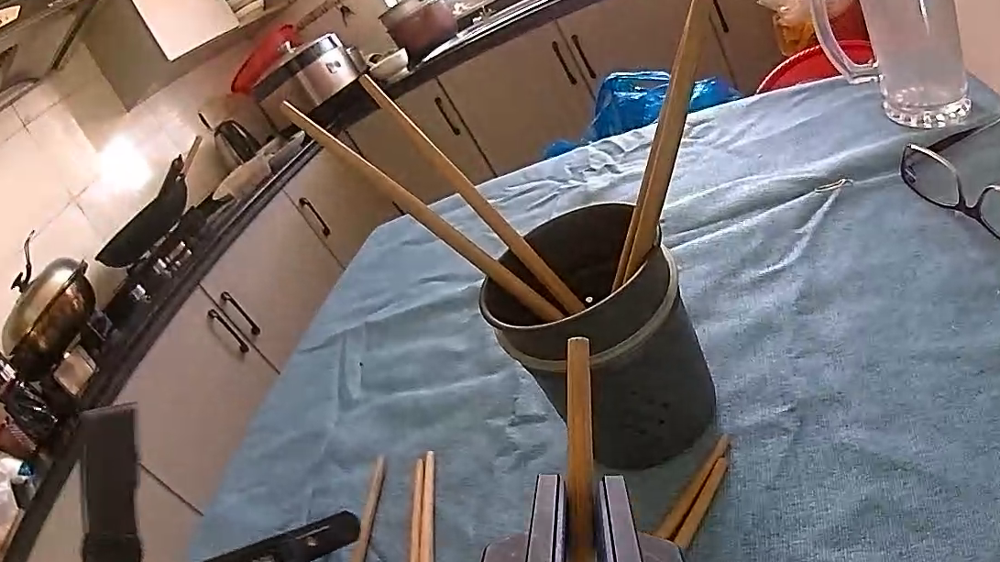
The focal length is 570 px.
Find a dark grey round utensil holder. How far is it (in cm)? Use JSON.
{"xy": [654, 400], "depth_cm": 23.5}
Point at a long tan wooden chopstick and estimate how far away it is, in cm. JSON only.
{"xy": [512, 280], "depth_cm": 24.3}
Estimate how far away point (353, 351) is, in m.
0.473
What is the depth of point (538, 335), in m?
0.209
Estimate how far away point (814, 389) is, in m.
0.250
